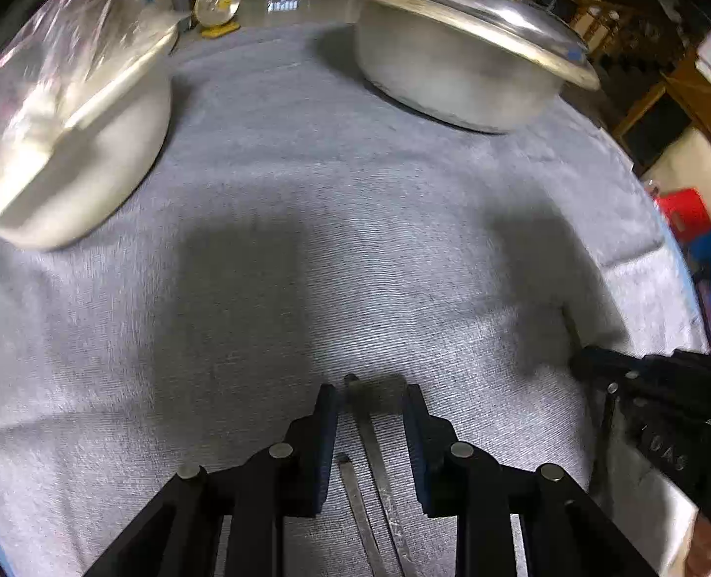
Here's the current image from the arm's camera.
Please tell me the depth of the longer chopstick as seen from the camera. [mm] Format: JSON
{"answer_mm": 124}

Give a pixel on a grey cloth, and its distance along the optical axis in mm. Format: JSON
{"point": [368, 225], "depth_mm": 161}

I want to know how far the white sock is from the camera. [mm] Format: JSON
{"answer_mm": null}

